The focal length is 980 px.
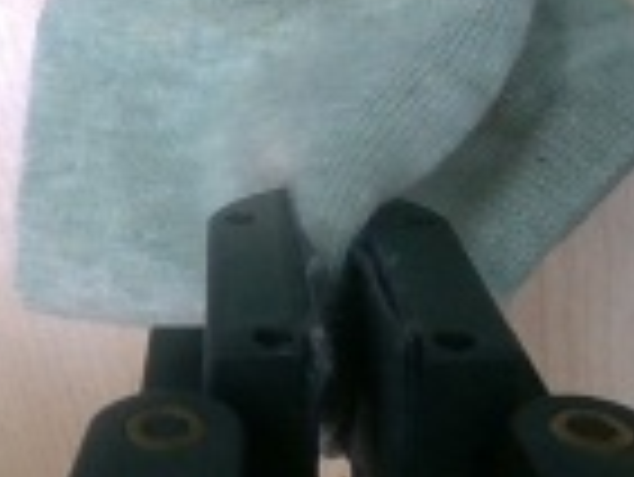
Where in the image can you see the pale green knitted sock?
(285, 33)

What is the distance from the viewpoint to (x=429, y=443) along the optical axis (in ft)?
0.269

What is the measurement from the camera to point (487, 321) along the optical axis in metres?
0.086

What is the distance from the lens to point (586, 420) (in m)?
0.078

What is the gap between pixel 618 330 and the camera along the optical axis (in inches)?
7.74

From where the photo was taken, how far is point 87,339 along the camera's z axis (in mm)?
193
